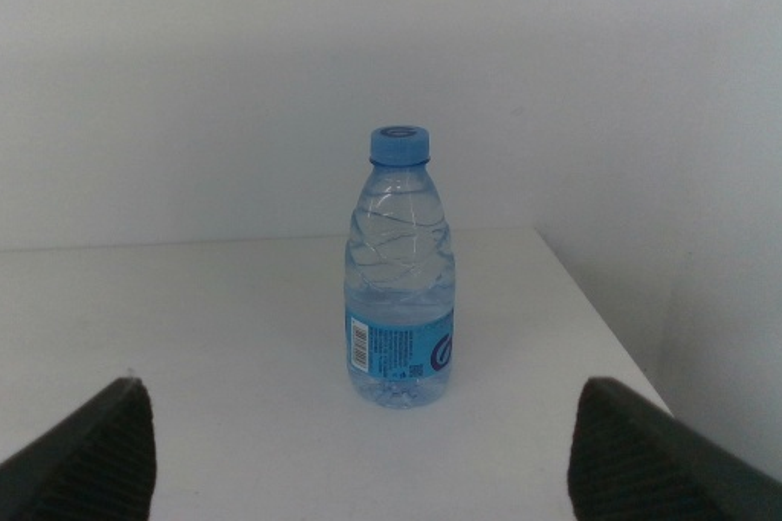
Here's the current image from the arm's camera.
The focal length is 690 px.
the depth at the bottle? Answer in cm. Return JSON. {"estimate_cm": 39.1}
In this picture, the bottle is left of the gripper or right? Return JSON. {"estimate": "right"}
